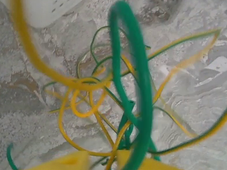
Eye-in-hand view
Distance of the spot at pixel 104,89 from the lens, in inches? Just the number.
9.2

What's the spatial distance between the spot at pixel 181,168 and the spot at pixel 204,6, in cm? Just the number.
21.5

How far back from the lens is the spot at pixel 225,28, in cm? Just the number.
29.8

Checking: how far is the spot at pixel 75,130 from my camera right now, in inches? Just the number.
8.5

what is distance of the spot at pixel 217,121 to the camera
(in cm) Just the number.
23.8

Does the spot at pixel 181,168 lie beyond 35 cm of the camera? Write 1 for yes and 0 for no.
0

